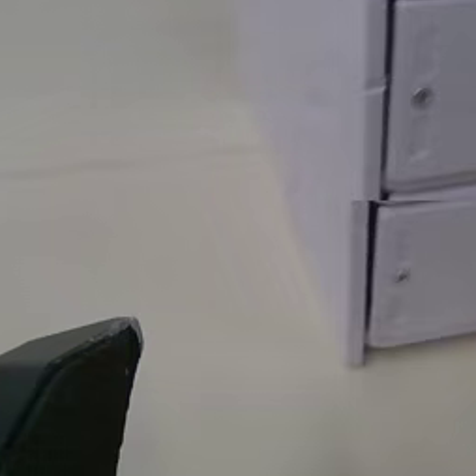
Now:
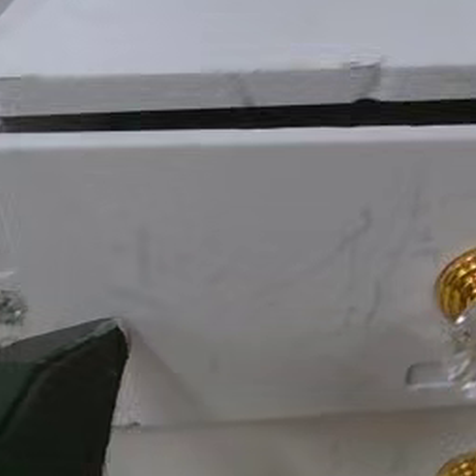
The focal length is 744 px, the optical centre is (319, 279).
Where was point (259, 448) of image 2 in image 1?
out of view
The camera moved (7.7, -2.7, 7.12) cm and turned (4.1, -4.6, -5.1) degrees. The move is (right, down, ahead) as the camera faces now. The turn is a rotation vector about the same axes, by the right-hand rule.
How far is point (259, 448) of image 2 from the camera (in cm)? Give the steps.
In image 1: out of view, so can't triangulate
Depth by eye ~ 13.4 cm
